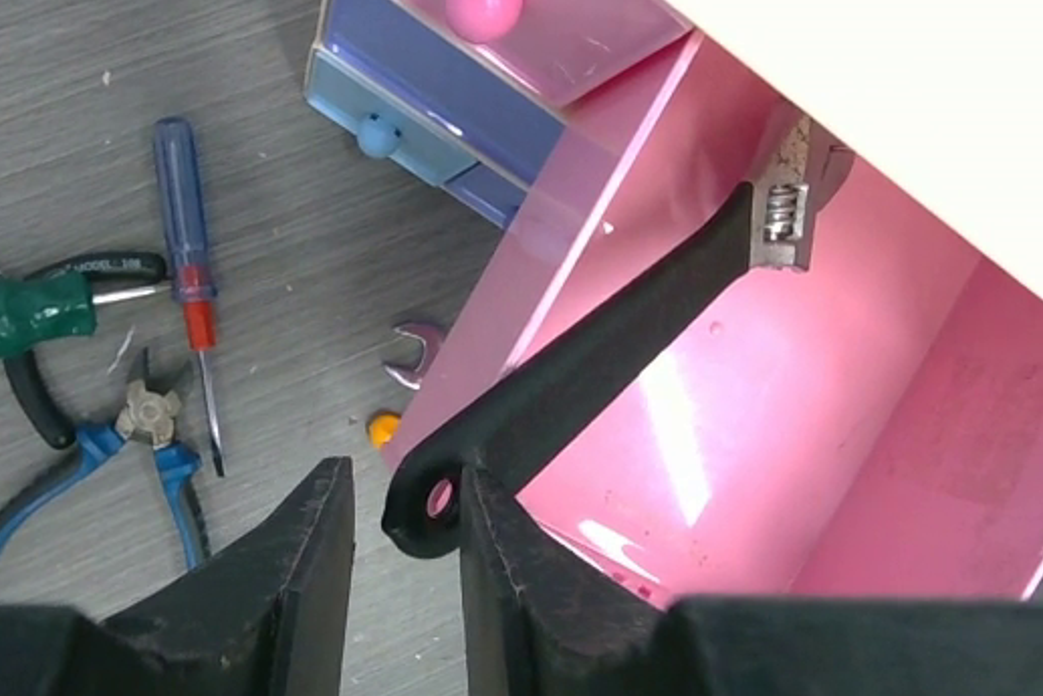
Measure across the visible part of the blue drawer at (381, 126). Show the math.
True span ≈ 7.4 cm
Endpoints: (309, 77), (452, 175)
Span in pixels = √((452 − 309)² + (175 − 77)²) = 173 px
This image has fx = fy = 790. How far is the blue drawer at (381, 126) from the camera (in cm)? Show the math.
Distance = focal length × true span / span in pixels = 790 × 7.4 / 173 = 33.8 cm
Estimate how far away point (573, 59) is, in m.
0.199
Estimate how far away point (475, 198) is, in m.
0.383
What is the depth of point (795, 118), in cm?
21.1
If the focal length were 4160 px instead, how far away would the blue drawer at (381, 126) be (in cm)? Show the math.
Distance = focal length × true span / span in pixels = 4160 × 7.4 / 173 = 177.9 cm
